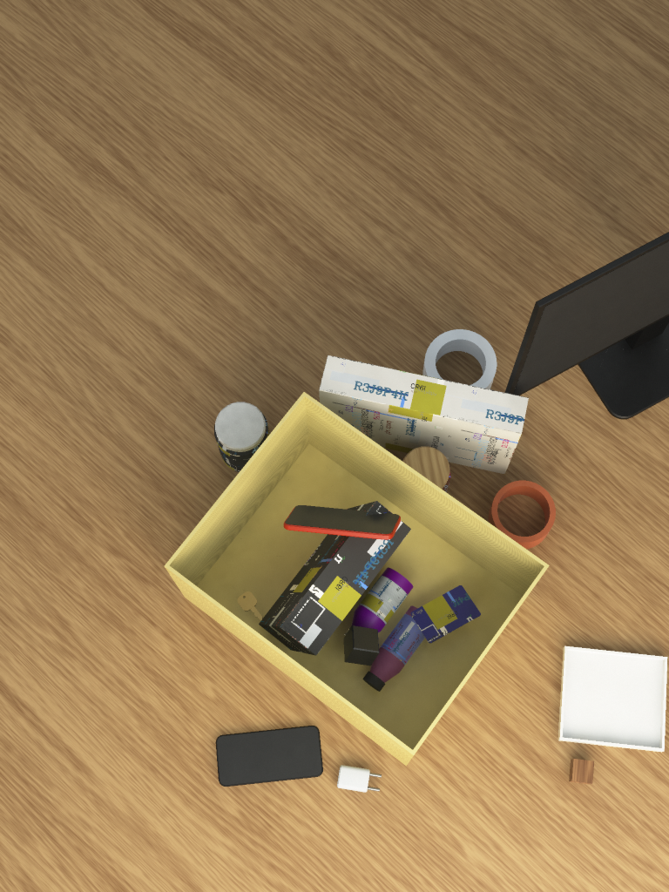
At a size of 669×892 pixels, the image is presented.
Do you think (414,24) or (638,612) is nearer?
(638,612)

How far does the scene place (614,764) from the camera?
1.813 metres

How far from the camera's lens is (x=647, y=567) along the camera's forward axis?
1.896m

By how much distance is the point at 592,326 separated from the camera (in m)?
1.701

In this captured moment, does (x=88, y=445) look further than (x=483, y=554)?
Yes

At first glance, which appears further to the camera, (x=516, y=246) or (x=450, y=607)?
(x=516, y=246)

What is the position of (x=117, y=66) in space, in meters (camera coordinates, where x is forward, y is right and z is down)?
(2.156, -0.363, -0.633)

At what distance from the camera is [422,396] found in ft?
5.794

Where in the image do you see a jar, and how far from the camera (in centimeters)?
(239,433), 184.1 centimeters

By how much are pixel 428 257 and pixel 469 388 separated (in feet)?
1.168

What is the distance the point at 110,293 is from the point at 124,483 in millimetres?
313

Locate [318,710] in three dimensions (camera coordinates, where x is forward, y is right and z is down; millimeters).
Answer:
(1840, -23, 376)

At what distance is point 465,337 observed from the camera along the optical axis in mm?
1954

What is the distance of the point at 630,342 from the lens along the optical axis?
1.979 meters

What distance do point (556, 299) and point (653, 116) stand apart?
29.80 inches

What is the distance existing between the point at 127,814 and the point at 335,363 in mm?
691

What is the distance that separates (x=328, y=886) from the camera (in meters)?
1.770

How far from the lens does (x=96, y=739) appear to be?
6.008 ft
